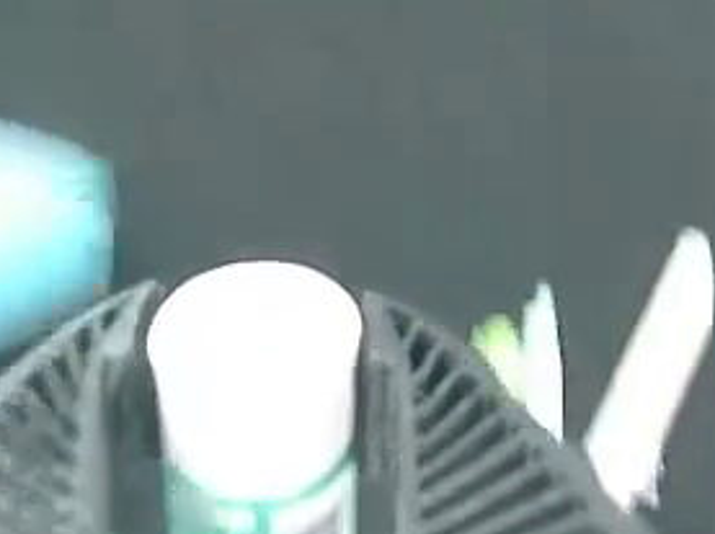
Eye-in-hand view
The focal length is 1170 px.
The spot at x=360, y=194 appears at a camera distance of 412 millimeters.
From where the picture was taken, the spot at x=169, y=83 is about 423 millimeters away.
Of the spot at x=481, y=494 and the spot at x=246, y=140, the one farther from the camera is the spot at x=246, y=140.
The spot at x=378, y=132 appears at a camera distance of 428 millimeters.
